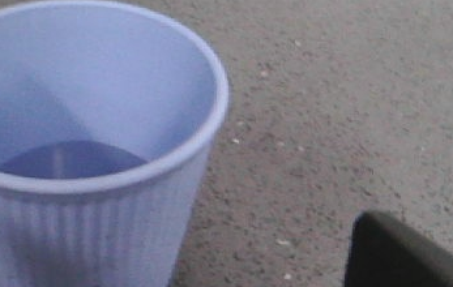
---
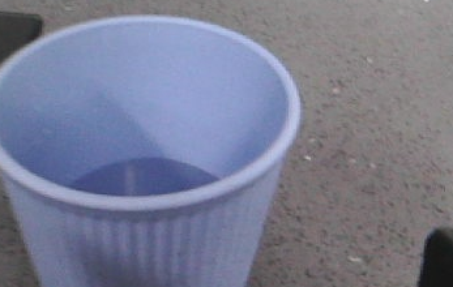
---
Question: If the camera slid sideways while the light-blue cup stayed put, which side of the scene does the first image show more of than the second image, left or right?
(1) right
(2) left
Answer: (1)

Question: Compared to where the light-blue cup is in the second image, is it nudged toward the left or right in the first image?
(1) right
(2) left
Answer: (2)

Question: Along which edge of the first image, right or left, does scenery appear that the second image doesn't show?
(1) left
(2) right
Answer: (2)

